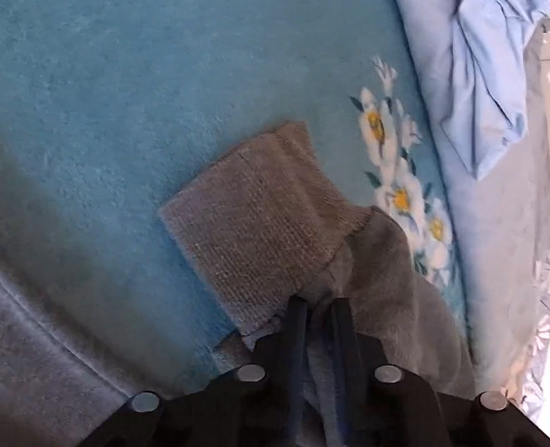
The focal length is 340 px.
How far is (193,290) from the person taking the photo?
13.4cm

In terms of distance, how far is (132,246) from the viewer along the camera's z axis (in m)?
0.116

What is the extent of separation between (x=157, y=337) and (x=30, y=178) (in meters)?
0.074

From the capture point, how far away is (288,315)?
0.363 feet

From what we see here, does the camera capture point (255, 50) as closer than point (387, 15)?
Yes

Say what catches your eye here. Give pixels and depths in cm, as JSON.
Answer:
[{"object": "sleeve", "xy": [264, 214], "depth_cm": 13.1}]

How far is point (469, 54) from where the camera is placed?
22.1 cm

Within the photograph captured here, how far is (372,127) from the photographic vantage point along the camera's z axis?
22.2 cm

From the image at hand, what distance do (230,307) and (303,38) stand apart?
0.480 ft

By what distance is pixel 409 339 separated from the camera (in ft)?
0.413

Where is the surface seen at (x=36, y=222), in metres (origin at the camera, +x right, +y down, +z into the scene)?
(-0.077, 0.000, 0.091)

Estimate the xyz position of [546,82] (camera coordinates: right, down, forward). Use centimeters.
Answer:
(119.4, -63.5, 107.9)

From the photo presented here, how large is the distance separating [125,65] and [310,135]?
0.342ft

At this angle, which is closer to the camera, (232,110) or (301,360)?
(301,360)

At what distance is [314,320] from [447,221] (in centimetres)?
24.7

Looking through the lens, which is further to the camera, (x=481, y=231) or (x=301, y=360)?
(x=481, y=231)

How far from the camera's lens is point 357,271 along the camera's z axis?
137 millimetres

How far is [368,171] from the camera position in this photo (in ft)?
0.721
